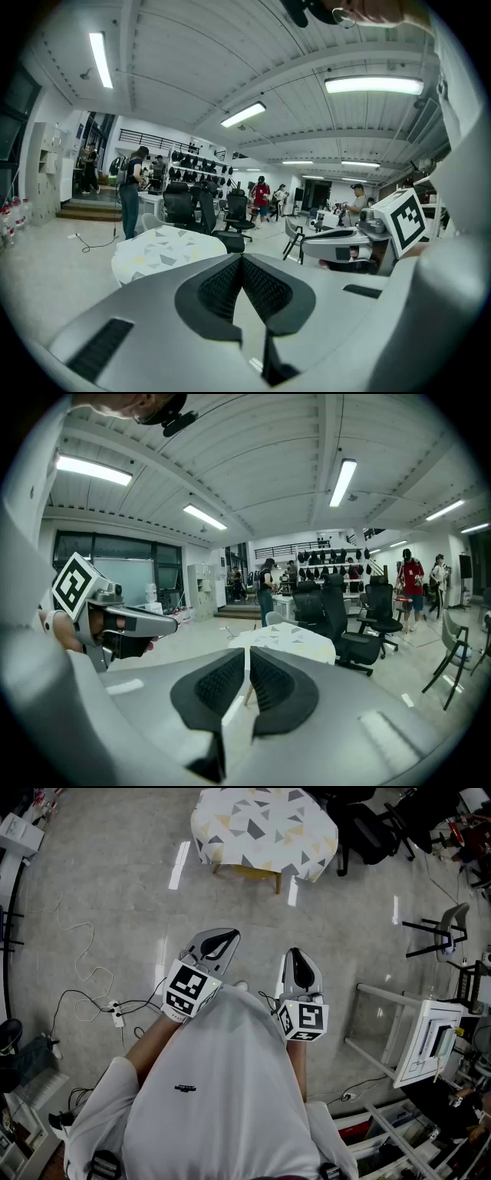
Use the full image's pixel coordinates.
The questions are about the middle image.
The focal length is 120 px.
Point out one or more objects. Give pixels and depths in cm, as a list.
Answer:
- tablecloth (284, 639): 73.2 cm

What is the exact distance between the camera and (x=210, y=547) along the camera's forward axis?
400.3 cm

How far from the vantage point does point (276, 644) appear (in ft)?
2.302

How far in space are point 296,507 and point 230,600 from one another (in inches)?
146.68

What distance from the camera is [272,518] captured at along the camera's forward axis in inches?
108.41

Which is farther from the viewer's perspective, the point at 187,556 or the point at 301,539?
the point at 301,539

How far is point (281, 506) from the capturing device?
223.6 centimetres

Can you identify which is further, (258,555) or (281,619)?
(258,555)

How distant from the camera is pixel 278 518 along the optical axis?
2744 mm

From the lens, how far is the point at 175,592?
3261mm

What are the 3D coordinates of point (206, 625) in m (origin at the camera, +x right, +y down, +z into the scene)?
(-1.072, 0.978, 2.981)

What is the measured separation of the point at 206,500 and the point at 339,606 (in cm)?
254.1

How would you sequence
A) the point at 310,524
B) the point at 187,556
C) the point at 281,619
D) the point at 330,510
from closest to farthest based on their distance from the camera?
the point at 281,619 → the point at 330,510 → the point at 310,524 → the point at 187,556

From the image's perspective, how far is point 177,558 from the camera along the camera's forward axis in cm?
328.9

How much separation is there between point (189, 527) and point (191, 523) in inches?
9.89

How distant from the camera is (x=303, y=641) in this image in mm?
669

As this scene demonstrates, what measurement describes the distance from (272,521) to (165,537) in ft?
9.625

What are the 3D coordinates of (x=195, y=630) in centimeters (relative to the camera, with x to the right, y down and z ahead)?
(-126.6, 102.8, 265.4)
